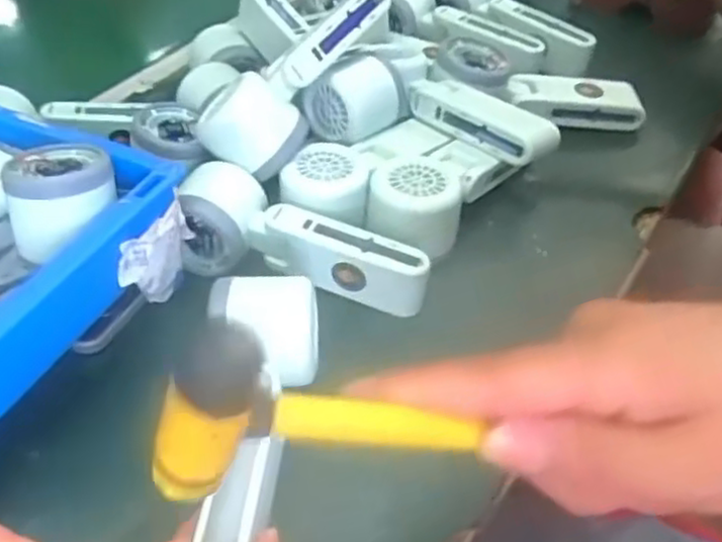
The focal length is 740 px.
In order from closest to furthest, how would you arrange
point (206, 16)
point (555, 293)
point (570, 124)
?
1. point (555, 293)
2. point (570, 124)
3. point (206, 16)

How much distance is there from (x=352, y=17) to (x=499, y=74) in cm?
13.7

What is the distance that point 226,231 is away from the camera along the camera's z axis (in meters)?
0.440

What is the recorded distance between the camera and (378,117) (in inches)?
20.44

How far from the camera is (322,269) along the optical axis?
44.2 cm

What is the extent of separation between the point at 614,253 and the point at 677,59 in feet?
0.980

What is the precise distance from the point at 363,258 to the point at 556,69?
1.013ft

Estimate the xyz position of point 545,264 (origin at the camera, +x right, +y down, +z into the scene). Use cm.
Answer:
(12.0, -0.5, 50.4)

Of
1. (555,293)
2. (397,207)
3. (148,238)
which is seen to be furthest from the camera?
(555,293)

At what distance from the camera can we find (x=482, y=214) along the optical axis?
519mm

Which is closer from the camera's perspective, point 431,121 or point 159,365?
point 159,365

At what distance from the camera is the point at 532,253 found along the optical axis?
0.503 meters

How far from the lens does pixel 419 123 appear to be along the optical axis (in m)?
0.542

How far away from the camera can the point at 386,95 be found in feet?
1.698

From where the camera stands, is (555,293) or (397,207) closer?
(397,207)

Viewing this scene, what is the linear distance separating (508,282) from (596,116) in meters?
0.177

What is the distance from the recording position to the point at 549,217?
1.691 ft

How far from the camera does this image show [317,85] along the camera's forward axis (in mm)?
496

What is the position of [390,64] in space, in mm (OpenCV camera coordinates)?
(21, -150, 536)

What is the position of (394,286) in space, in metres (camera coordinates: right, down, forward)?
(0.019, 0.008, 0.430)

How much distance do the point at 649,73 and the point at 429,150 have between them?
31.2 cm

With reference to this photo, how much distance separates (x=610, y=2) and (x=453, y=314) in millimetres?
409

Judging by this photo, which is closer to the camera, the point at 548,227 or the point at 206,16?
the point at 548,227
